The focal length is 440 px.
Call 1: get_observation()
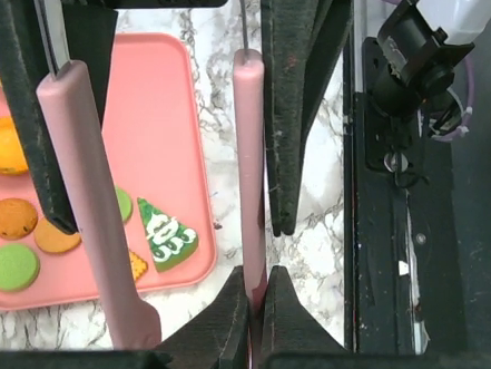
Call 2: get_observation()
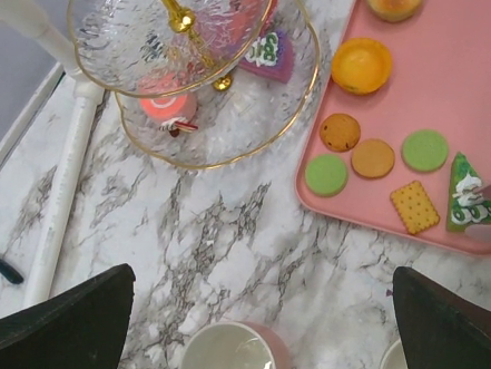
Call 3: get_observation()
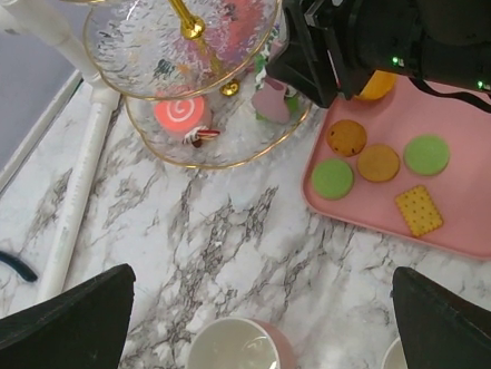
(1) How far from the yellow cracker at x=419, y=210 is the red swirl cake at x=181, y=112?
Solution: Measured point to point, the red swirl cake at x=181, y=112 and the yellow cracker at x=419, y=210 are 11.3 in apart.
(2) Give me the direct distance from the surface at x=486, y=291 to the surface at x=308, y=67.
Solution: A straight line from the surface at x=486, y=291 to the surface at x=308, y=67 would be 10.4 in long.
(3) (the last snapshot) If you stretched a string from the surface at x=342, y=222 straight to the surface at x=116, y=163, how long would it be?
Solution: The direct distance between the surface at x=342, y=222 and the surface at x=116, y=163 works out to 11.7 in.
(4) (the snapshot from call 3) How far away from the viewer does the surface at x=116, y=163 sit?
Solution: From the look of it, the surface at x=116, y=163 is 22.4 in from the camera.
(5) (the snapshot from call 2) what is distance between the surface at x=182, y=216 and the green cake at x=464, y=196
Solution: The actual distance between the surface at x=182, y=216 and the green cake at x=464, y=196 is close to 11.6 in.
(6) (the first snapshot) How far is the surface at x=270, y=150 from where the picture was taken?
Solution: The surface at x=270, y=150 is at a depth of 3.8 in.
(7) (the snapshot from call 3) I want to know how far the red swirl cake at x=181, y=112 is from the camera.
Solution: The camera is separated from the red swirl cake at x=181, y=112 by 20.6 in.
